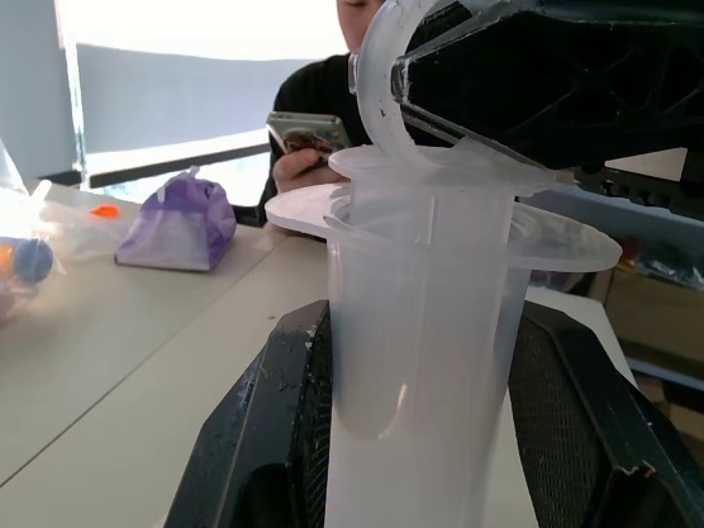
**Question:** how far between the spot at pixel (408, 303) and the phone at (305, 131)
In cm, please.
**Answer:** About 45.6 centimetres

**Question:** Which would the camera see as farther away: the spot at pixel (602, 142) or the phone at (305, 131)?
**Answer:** The phone at (305, 131)

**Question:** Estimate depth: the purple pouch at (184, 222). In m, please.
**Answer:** About 0.520 metres

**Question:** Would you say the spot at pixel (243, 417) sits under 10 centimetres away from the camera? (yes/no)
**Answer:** Yes

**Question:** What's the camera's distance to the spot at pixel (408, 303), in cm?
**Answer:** About 8.5 centimetres

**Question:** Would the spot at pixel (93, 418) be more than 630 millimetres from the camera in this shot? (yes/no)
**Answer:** No

